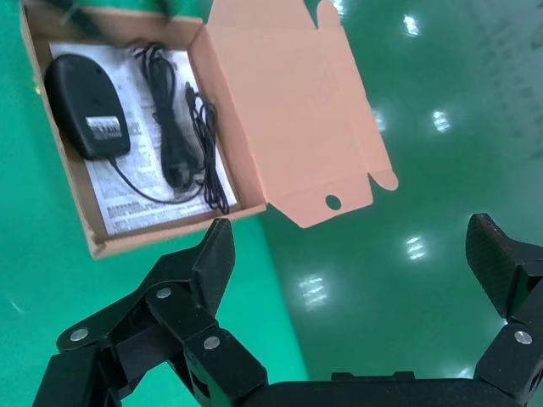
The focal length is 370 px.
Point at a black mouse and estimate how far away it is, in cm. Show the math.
Pixel: (87, 105)
Edge pixels: (68, 54), (103, 158)
Apparent size = √((103 − 68)² + (158 − 54)²) = 110 px
Actual size ≈ 11.2 cm
Distance from the camera = focal length × actual size / apparent size = 370 × 11.2 / 110 = 37.7 cm
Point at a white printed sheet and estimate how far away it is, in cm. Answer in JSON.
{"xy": [129, 208], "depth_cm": 38.6}
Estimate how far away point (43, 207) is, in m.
0.34
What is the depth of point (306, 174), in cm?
46.0
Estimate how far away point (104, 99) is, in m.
0.38
